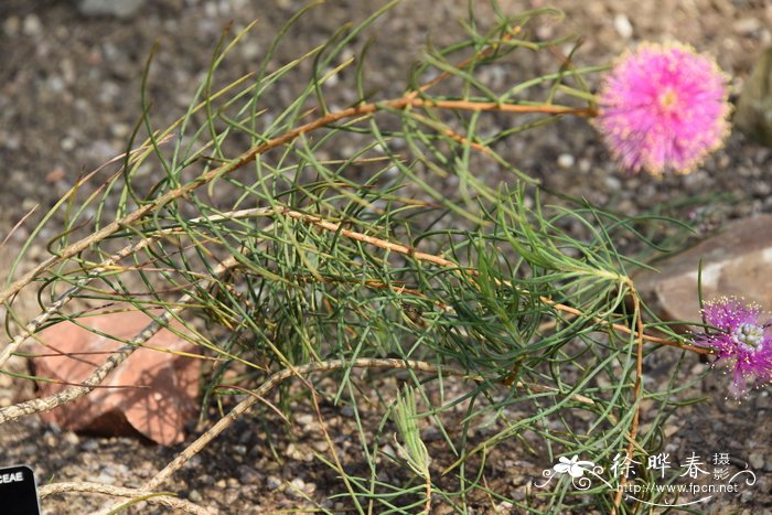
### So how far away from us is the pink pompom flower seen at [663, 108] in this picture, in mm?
458

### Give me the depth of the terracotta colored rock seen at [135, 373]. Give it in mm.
675

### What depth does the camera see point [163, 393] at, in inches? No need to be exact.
26

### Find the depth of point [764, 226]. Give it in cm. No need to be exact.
74

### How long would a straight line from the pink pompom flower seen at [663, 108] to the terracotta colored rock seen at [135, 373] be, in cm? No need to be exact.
30

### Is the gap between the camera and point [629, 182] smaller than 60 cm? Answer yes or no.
No.

